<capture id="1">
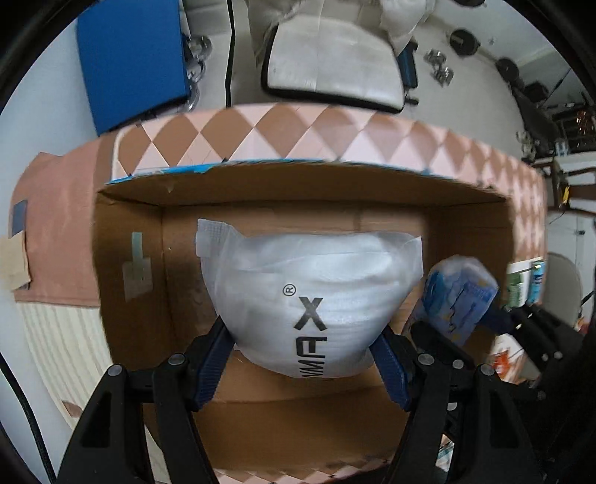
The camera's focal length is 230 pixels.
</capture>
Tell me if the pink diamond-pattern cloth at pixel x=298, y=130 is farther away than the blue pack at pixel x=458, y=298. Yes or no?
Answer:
yes
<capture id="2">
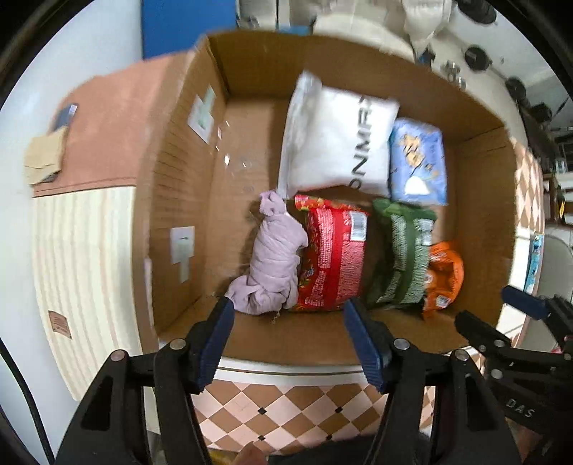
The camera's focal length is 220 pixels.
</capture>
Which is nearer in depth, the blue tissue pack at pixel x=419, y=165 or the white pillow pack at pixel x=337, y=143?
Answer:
Pretty sure it's the white pillow pack.
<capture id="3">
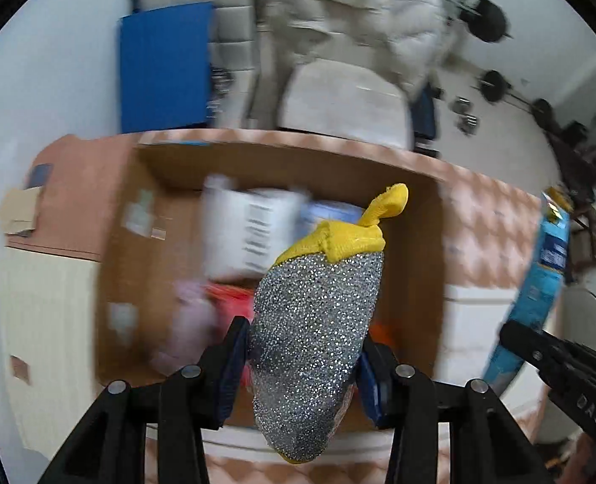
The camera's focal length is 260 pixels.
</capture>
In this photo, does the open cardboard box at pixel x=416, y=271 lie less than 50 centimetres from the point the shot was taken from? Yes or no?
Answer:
yes
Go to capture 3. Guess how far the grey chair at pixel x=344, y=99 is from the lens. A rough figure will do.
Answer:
Roughly 75 centimetres.
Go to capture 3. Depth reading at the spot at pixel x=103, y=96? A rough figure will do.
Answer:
50 centimetres or so.
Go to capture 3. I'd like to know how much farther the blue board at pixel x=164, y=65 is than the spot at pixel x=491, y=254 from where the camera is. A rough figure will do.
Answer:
Around 20 centimetres, I think.
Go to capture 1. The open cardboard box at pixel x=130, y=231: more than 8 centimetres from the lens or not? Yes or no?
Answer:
yes
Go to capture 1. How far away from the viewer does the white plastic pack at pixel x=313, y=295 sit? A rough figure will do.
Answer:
Around 9 centimetres.
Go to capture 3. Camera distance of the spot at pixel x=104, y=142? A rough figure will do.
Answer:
Approximately 34 centimetres.
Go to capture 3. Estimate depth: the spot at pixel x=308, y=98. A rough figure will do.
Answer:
74 centimetres from the camera.
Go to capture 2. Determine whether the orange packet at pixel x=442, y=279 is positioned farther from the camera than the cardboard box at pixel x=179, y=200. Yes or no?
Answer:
yes
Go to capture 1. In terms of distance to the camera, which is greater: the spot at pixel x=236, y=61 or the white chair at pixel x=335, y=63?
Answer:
The spot at pixel x=236, y=61 is further away.
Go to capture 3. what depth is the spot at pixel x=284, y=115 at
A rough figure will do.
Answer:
71 centimetres or so.
